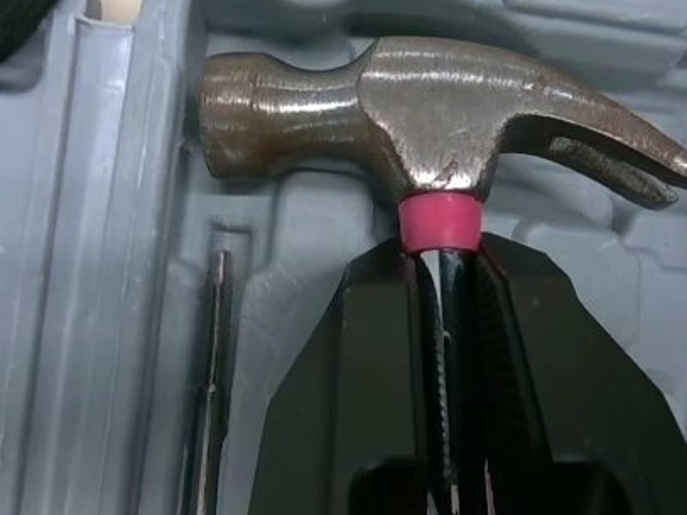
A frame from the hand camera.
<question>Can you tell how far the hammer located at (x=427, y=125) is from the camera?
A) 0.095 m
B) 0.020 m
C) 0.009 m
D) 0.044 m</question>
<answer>A)</answer>
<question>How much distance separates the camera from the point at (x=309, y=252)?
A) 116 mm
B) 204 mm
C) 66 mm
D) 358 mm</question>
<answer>A)</answer>
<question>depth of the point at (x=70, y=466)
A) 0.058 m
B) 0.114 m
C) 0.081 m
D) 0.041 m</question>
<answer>B)</answer>
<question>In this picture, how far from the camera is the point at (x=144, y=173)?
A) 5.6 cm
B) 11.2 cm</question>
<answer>B)</answer>
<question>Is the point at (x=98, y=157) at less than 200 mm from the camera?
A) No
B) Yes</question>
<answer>B)</answer>
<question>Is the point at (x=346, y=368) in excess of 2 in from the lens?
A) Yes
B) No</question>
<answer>A)</answer>
